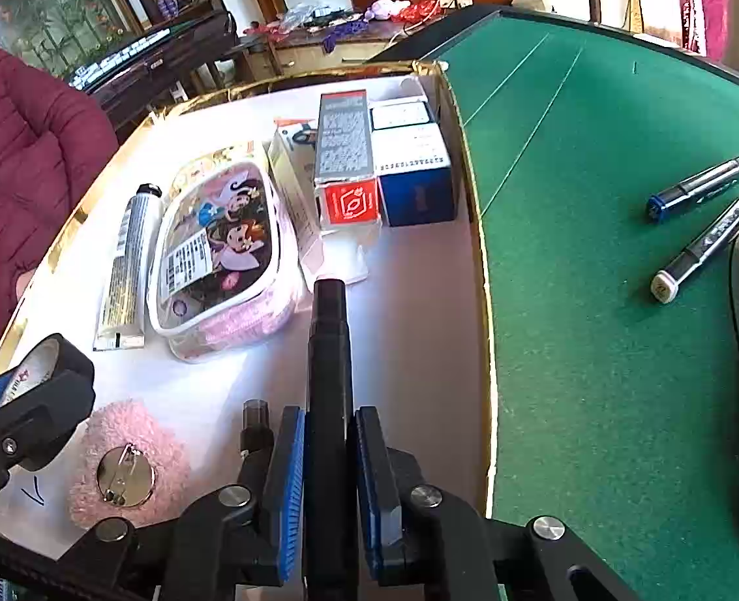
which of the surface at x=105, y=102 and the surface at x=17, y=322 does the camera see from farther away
The surface at x=105, y=102
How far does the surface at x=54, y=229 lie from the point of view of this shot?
40.3 centimeters
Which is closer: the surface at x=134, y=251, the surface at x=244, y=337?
The surface at x=244, y=337
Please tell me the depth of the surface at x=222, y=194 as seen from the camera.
17.6 centimeters
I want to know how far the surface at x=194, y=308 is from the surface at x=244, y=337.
2.4 centimeters
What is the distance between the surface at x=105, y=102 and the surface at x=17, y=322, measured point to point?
119.2 centimeters
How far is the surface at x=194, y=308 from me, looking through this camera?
14.6 centimeters
